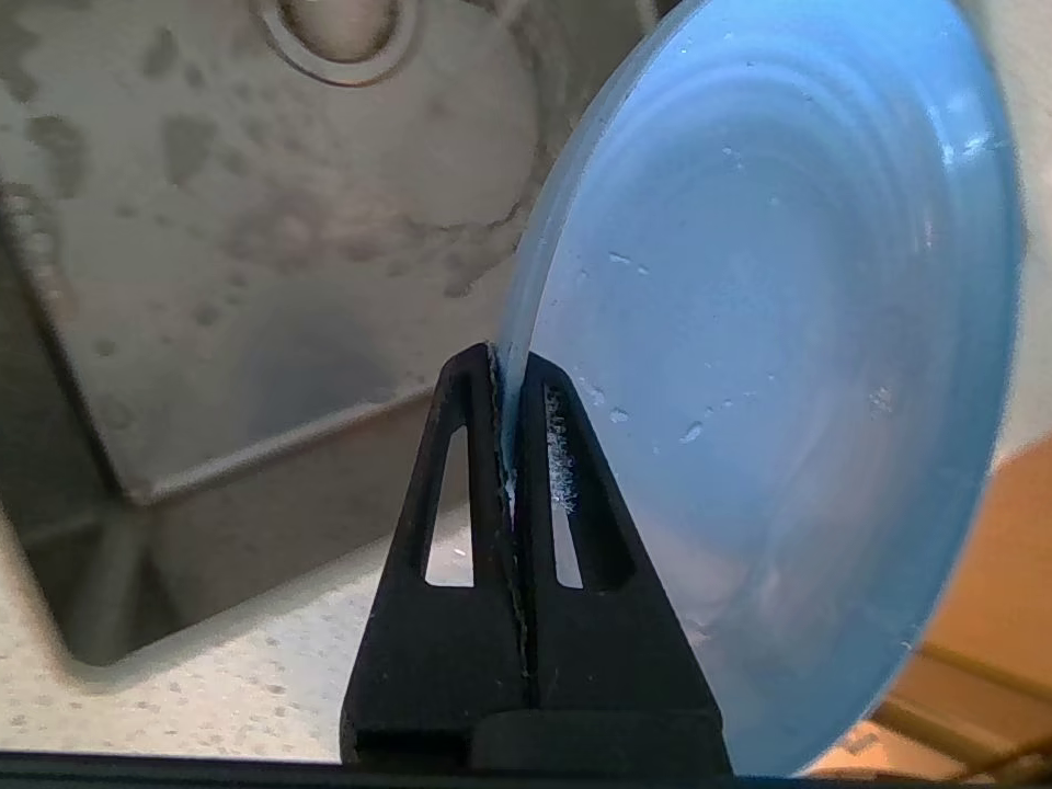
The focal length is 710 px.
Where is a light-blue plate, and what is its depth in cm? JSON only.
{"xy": [772, 253], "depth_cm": 17.6}
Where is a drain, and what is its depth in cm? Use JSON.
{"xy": [343, 39], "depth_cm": 45.7}
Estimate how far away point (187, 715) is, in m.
0.24
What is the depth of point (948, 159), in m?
0.18
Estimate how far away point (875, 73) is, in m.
0.17
